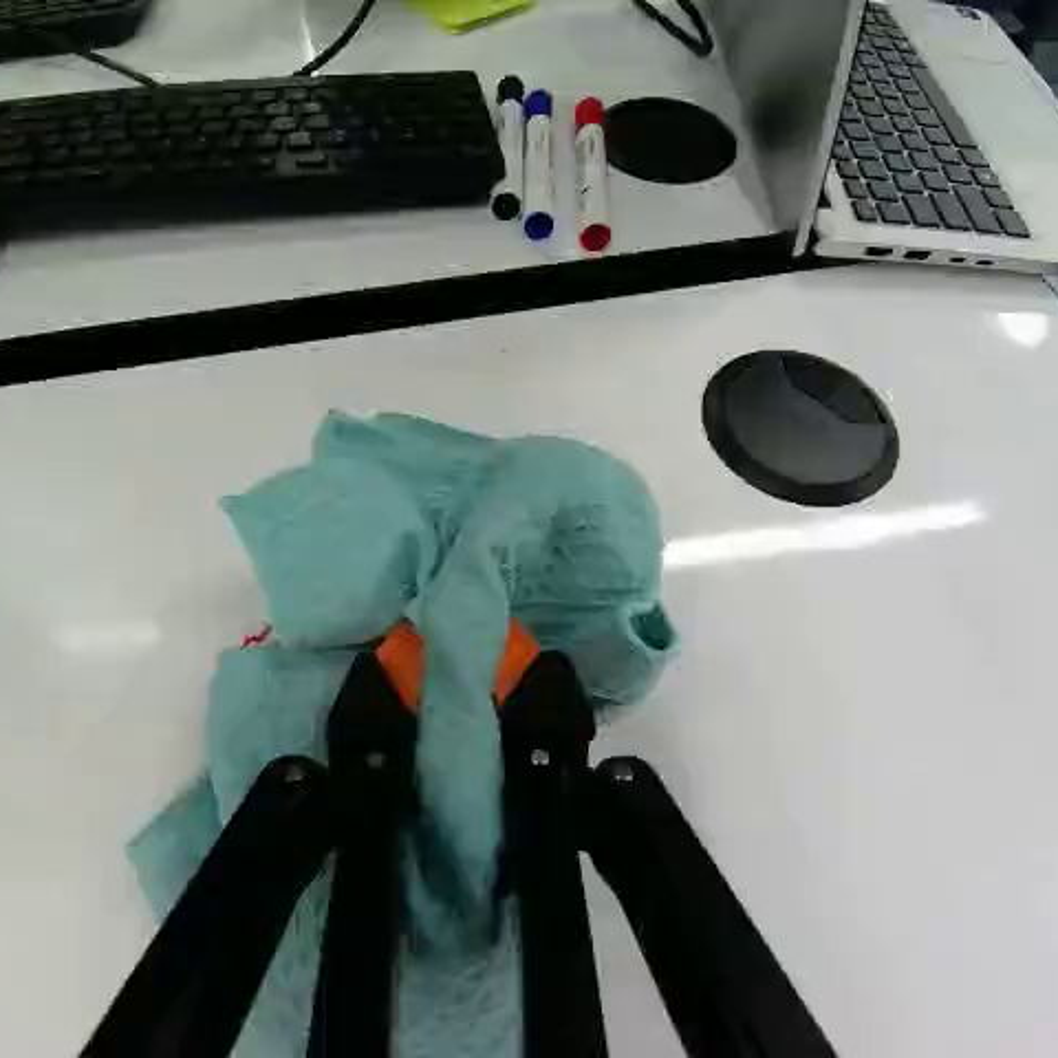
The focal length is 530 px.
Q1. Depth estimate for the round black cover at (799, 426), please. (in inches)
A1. 9.8 inches.

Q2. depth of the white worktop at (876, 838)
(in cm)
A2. 18.3 centimetres.

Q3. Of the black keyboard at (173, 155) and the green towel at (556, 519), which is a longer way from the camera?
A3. The black keyboard.

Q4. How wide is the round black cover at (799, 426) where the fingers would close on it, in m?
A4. 0.089 metres.

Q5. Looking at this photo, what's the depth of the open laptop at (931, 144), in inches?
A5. 12.4 inches.

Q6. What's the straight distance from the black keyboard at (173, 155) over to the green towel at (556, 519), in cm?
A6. 30.7 centimetres.

